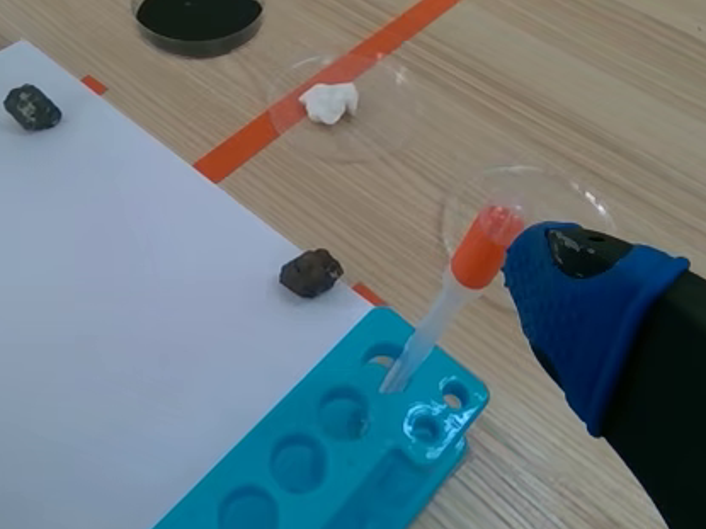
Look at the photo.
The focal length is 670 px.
How far from the camera would you say the point at column 256, row 426 is? 25.9 centimetres
If I'm looking through this camera, how far away is the point at column 153, row 392? 28.9 centimetres
How far back from the lens is the point at column 676, row 369? 8.2 centimetres
how far between the point at column 153, row 392 and the point at column 119, row 320 4.0 centimetres
Judging from the image, how far is the point at column 36, row 470 from the point at column 116, row 138? 18.4 centimetres
